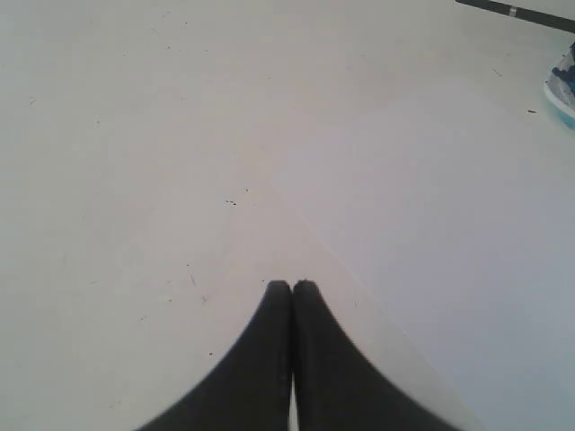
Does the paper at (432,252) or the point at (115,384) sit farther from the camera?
The paper at (432,252).
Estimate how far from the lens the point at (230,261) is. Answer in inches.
10.7 in.
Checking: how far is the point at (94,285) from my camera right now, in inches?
10.4 in.
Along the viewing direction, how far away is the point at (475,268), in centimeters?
26.0 cm.
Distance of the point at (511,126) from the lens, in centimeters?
35.8 cm.
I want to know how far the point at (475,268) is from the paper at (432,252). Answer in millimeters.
25 mm.
